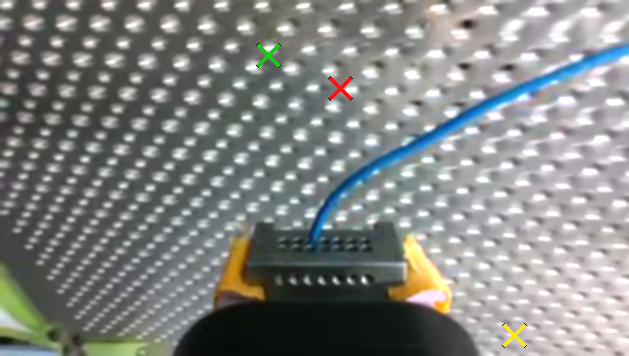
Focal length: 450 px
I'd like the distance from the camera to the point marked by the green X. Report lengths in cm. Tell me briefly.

About 22.5 cm.

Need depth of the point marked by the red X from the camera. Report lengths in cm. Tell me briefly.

Around 22.9 cm.

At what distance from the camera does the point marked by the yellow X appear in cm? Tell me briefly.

Approximately 33.0 cm.

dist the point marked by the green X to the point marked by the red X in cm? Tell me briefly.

Approximately 3.9 cm.

